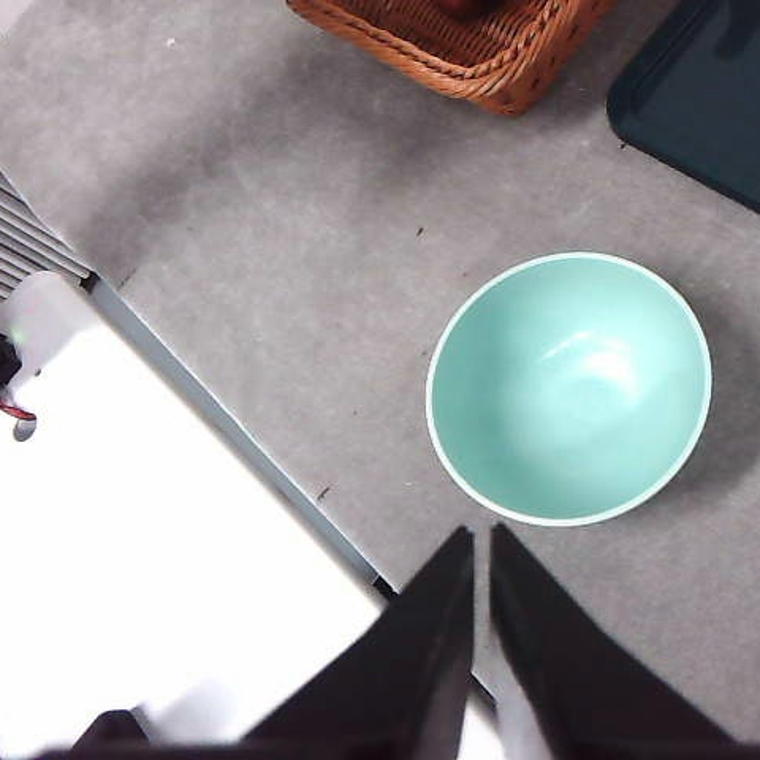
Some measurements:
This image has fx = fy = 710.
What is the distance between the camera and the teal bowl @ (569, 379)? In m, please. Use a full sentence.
The range from the camera to the teal bowl @ (569, 379) is 0.355 m.
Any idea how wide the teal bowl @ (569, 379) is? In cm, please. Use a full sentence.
The real-world width of the teal bowl @ (569, 379) is close to 12.7 cm.
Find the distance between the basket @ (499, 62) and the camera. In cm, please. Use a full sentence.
The camera sees the basket @ (499, 62) at a depth of 35.6 cm.
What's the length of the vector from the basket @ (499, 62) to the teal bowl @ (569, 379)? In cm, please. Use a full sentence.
The actual distance between the basket @ (499, 62) and the teal bowl @ (569, 379) is close to 16.1 cm.
